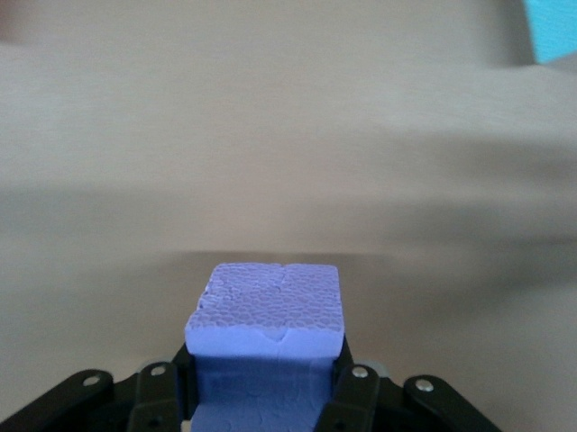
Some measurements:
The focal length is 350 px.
Next: the surface at (480,128) or the purple block located at (269,315), which is closer to the camera? -> The closer one is the purple block located at (269,315).
By what amount is the surface at (517,380) deeper than the surface at (252,377)? -> The surface at (517,380) is 15.2 cm farther back.
What distance is the surface at (70,392) from the camera at? -> Looks like 10.1 cm.
distance camera the surface at (258,380) -> It's about 12.0 cm away.
Depth to the surface at (27,184), please. -> About 21.5 cm.
